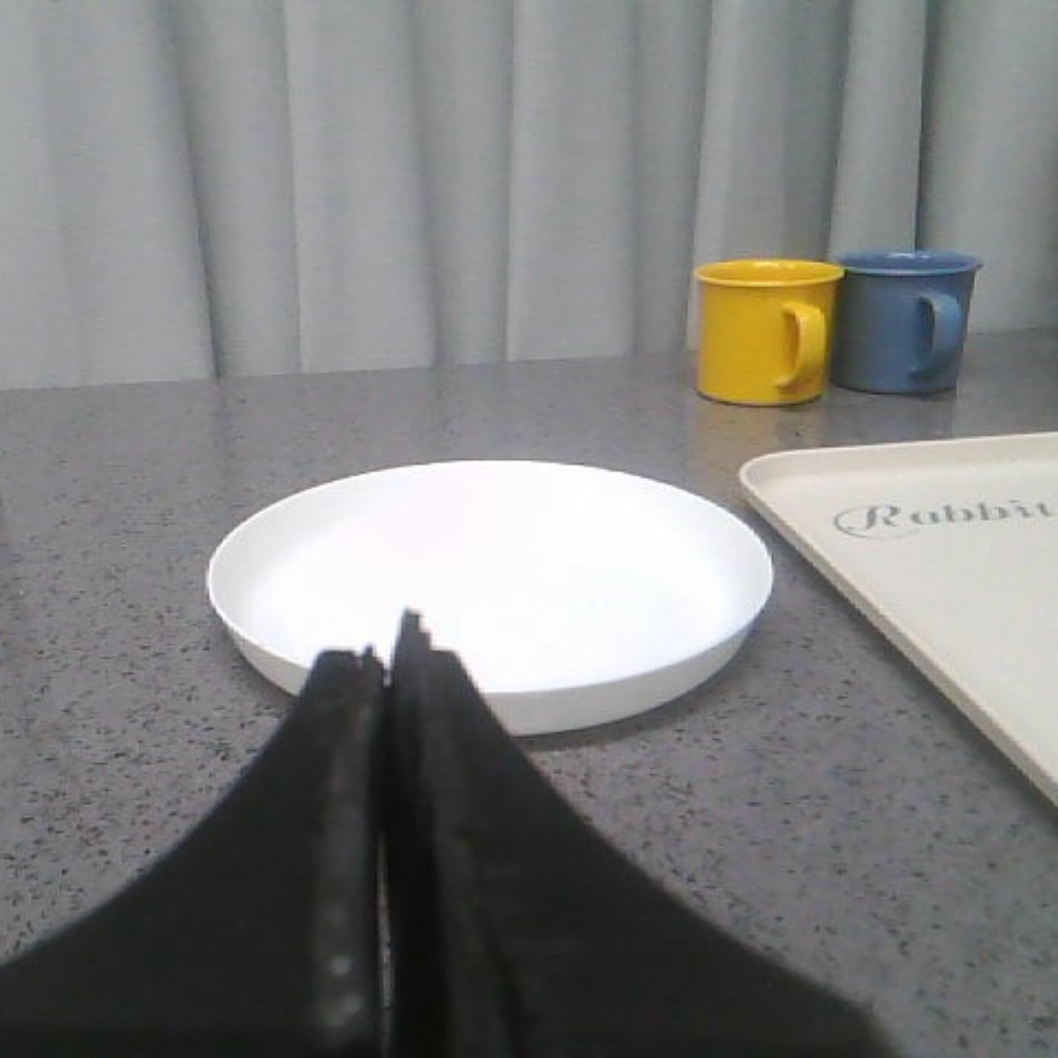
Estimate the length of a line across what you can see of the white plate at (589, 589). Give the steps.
True size ≈ 17.1 cm
Edge pixels: (210, 597), (765, 597)
Size in pixels = 765 − 210 = 555 px
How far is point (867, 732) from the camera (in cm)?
28.9
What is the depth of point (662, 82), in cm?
67.0
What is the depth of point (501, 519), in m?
0.43
